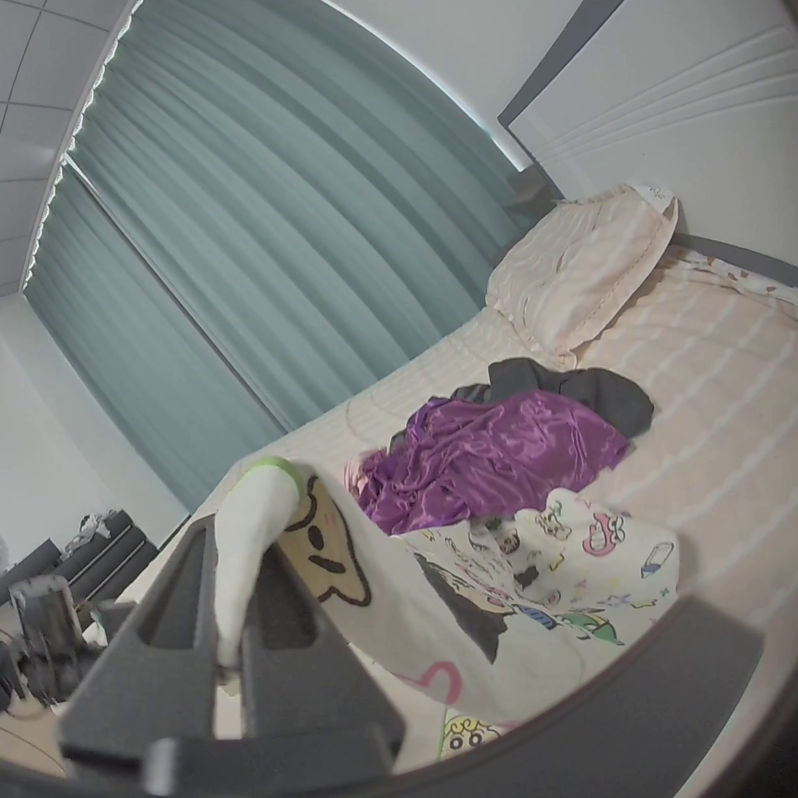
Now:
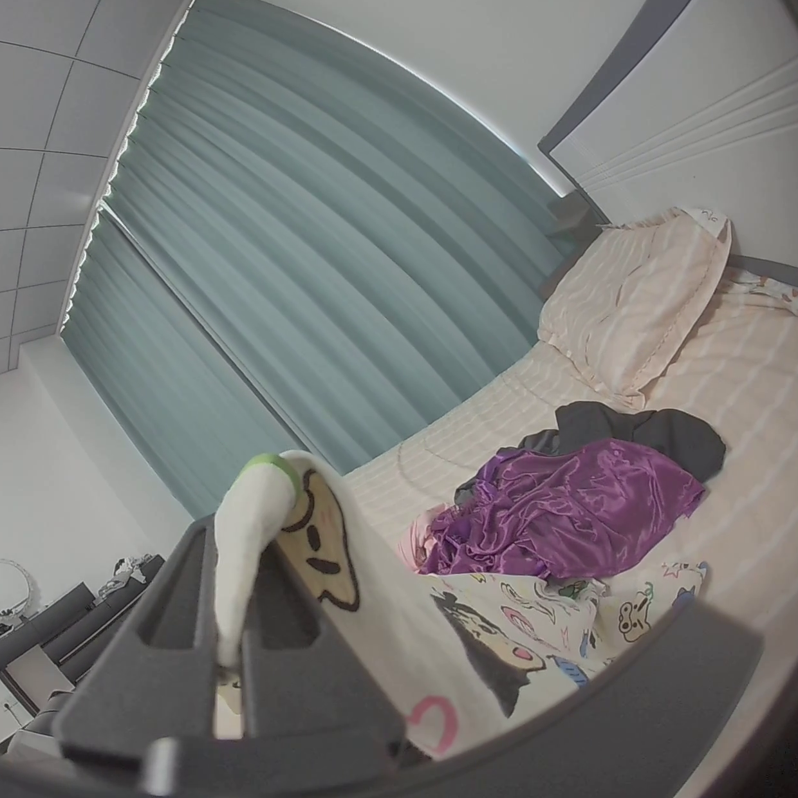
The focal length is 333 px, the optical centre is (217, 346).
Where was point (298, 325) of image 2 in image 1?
[257, 283]
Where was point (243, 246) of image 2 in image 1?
[206, 203]
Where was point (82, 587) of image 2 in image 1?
[49, 543]
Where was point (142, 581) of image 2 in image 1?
[107, 537]
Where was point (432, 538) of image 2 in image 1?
[364, 478]
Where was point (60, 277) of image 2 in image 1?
[22, 233]
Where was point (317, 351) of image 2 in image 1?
[275, 309]
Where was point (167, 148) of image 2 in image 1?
[134, 102]
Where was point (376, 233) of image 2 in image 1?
[336, 196]
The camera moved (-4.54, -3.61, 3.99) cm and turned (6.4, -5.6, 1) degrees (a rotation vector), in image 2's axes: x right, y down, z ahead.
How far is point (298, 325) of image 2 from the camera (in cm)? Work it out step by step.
Match in image 1: (257, 283)
Lens distortion: small
With the camera's turn undone = (257, 283) rotated by (-6.4, 5.6, -1) degrees = (289, 319)
Parallax in x = 289 - 298 = -9 px, too small to triangulate
Depth by eye: about 176.3 cm
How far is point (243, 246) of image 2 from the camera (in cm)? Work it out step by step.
Match in image 1: (206, 203)
Lens distortion: small
With the camera's turn undone = (206, 203) rotated by (-6.4, 5.6, -1) degrees = (236, 245)
Parallax in x = 236 - 243 = -7 px, too small to triangulate
Depth by eye: about 182.6 cm
